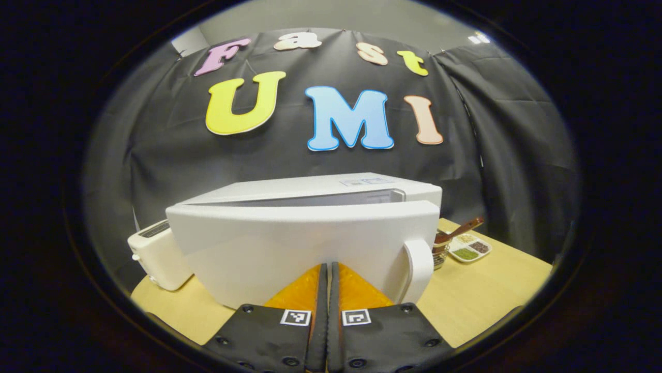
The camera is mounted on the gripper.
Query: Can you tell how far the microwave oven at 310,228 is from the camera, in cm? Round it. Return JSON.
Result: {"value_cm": 14}
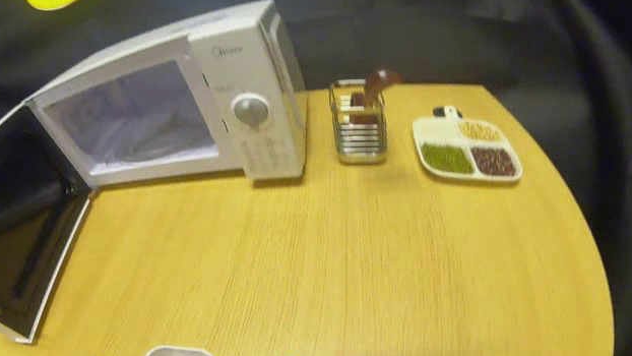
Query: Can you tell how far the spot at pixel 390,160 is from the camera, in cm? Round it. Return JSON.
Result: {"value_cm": 49}
